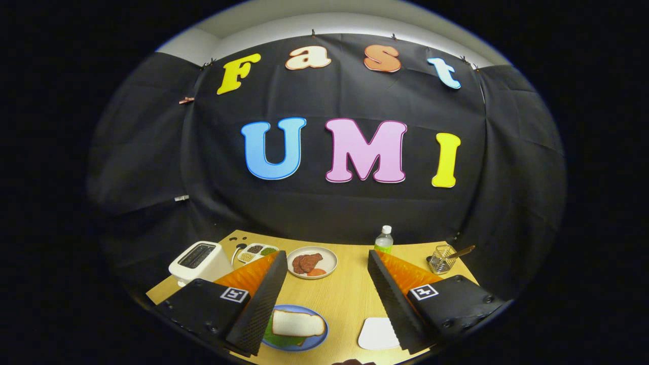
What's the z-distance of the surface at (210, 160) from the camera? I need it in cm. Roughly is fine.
79 cm

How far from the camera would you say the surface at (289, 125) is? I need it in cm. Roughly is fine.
69 cm

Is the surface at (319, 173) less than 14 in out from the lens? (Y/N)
N

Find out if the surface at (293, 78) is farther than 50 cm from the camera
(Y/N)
Y

